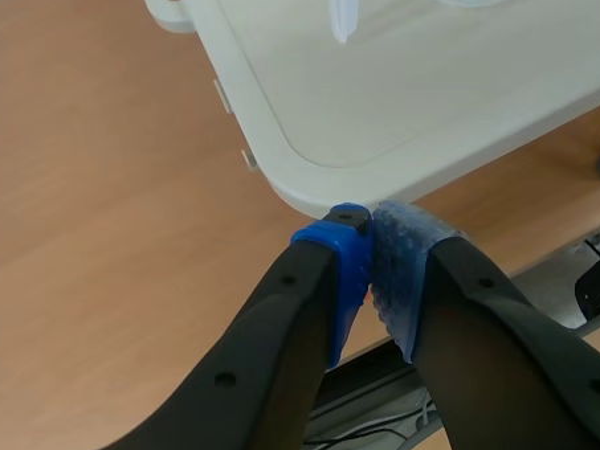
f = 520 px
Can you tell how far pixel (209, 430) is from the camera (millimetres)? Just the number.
62

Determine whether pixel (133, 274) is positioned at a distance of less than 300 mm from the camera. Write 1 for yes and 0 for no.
0

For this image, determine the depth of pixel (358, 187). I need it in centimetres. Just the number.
28.6

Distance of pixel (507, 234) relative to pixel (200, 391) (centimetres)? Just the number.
45.1

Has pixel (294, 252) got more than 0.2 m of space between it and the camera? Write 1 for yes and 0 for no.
0

